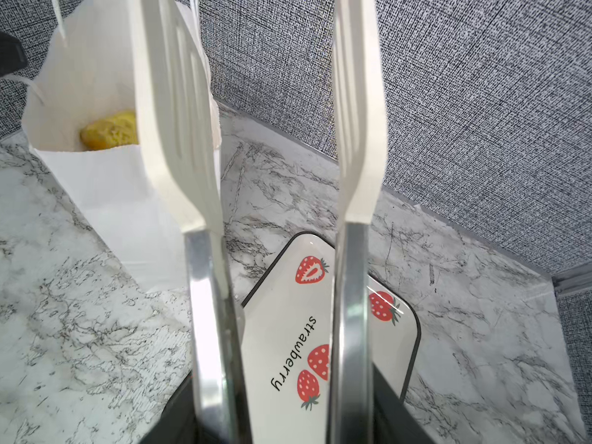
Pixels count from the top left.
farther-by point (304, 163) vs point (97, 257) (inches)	8.3
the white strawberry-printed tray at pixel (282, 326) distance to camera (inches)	15.4
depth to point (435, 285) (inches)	20.0
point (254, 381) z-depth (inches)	13.7
